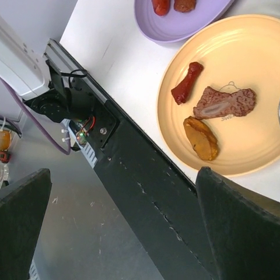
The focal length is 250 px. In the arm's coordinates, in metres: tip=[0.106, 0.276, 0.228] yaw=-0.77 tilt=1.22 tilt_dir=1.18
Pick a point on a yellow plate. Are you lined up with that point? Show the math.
Yellow plate: at (251, 52)
Spot straight below the gripper: (254, 178)
Offset right in the picture ≈ 0.014 m
Offset up in the picture ≈ 0.154 m
Picture right, in the arm's axes = (cos(yaw), sin(yaw)) = (cos(-0.77), sin(-0.77)) = (0.718, -0.696)
Picture up, in the arm's axes = (-sin(yaw), cos(yaw)) = (0.696, 0.718)
Move = offset right × picture right + offset up × picture up = 0.014 × (0.718, -0.696) + 0.154 × (0.696, 0.718) = (0.117, 0.101) m
Target = tip + move = (0.106, 0.276) + (0.117, 0.101) = (0.223, 0.377) m
Length of the move = √(0.117² + 0.101²) = 0.155 m
Lined up (within 0.02 m)? 0.155 ≥ 0.02, so no
